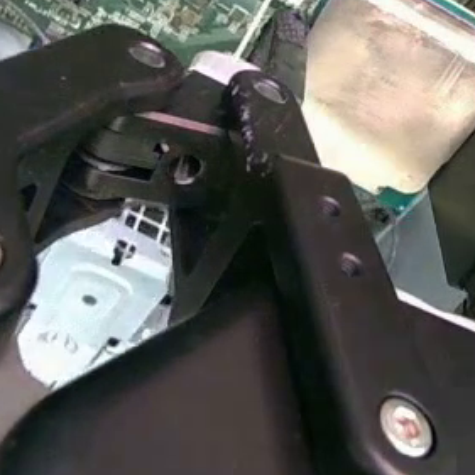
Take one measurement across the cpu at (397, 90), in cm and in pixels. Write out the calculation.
Physical size ≈ 4.1 cm
Edges: (308, 36), (469, 133)
Size in pixels = √((469 − 308)² + (133 − 36)²) = 188 px
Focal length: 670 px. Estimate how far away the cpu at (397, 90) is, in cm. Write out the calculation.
Distance = focal length × physical size / size in pixels = 670 × 4.1 / 188 = 14.6 cm
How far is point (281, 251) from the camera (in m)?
0.081
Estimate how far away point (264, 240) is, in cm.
8.9
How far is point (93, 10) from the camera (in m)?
0.292
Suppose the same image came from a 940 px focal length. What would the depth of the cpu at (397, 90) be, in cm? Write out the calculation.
Distance = focal length × physical size / size in pixels = 940 × 4.1 / 188 = 20.5 cm
